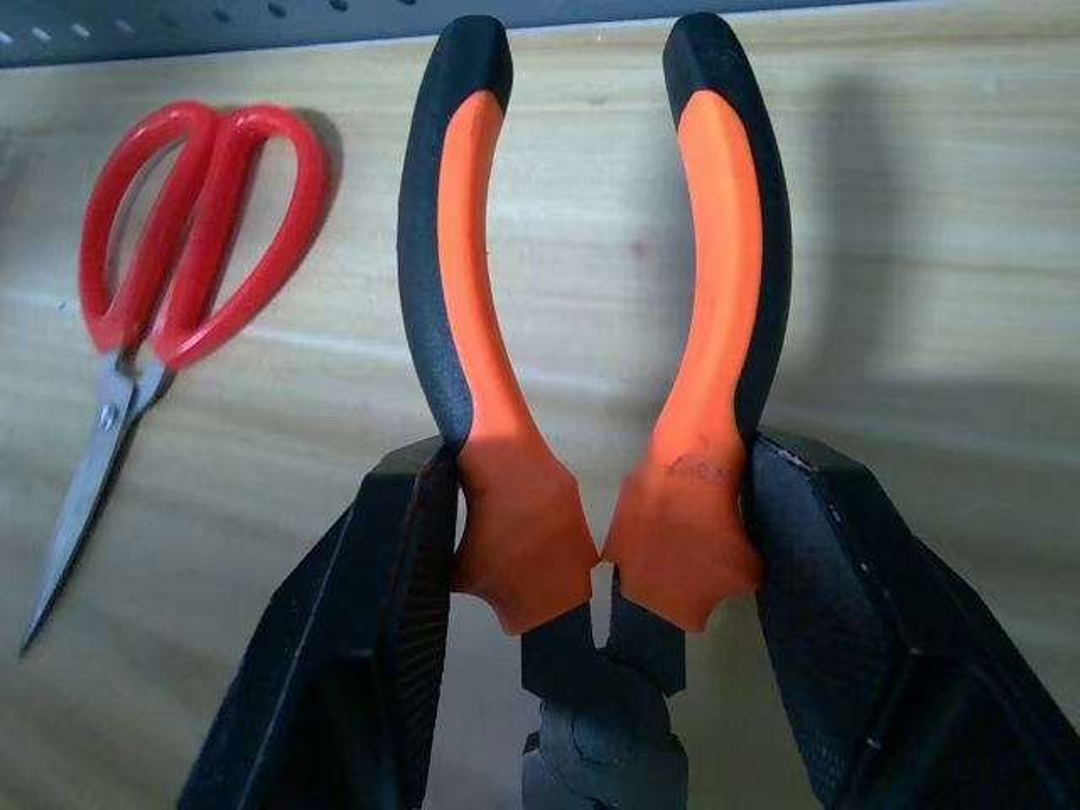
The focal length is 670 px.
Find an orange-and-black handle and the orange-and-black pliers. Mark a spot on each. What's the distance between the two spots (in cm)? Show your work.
Orange-and-black handle: pixel (527, 556), depth ≈ 8.5 cm
Orange-and-black pliers: pixel (604, 750), depth ≈ 8.2 cm
Difference across the image ≈ 2.5 cm
Depth difference = 8.5 - 8.2 = 0.3 cm
Straight-line distance = √(difference across the image² + depth difference²) = √(2.5² + 0.3²) = 2.5 cm
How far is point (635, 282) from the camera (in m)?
0.15
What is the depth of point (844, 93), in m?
0.14
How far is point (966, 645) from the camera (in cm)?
6.0
